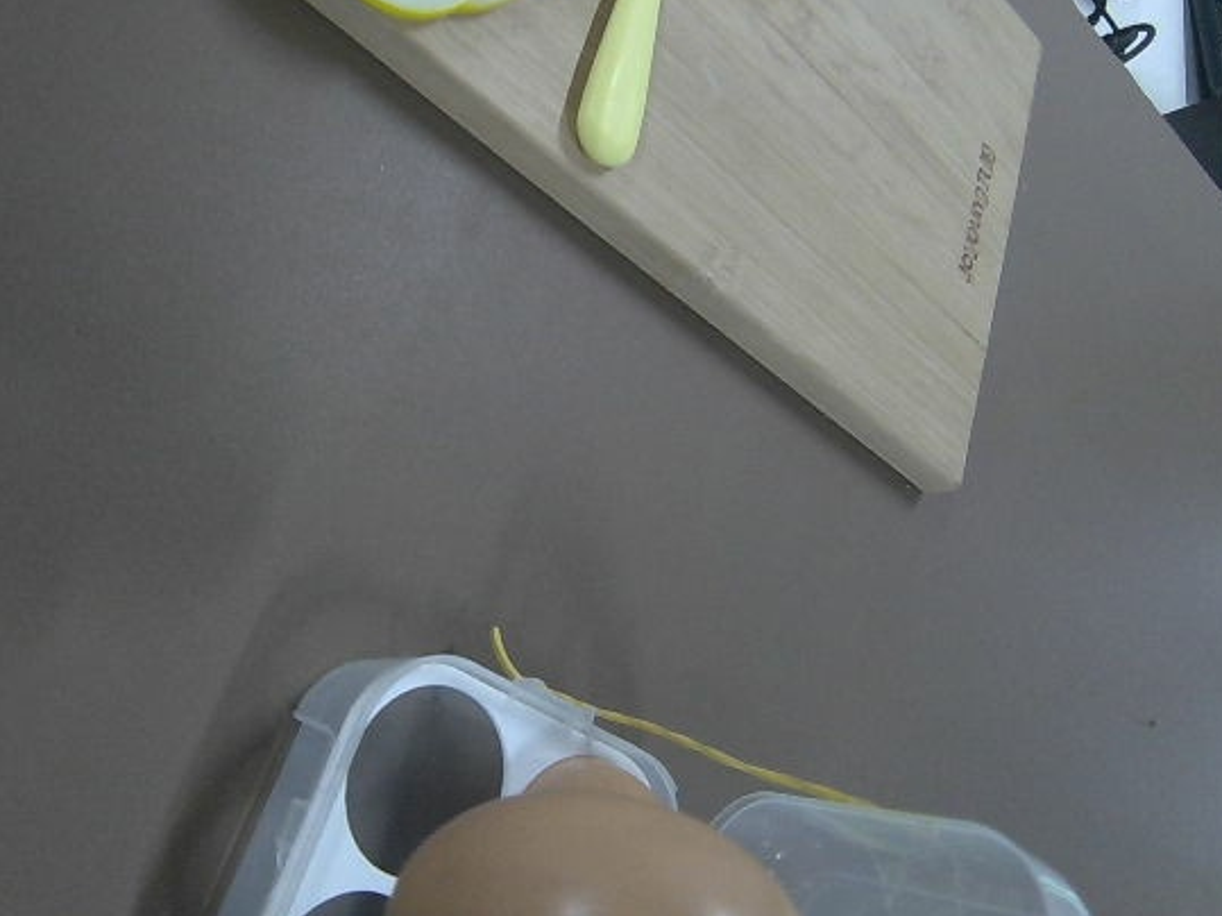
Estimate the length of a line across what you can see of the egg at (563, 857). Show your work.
Actual size ≈ 5.0 cm
Opposite edges: (411, 857), (753, 857)
Apparent size = 753 − 411 = 342 px
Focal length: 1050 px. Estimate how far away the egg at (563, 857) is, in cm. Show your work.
Depth = focal length × actual size ÷ apparent size = 1050 × 5.0 ÷ 342 = 15.4 cm
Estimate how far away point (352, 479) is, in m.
0.274
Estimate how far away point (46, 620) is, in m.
0.227
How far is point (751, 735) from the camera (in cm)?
34.5
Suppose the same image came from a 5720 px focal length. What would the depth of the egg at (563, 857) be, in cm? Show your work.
Depth = focal length × actual size ÷ apparent size = 5720 × 5.0 ÷ 342 = 83.6 cm
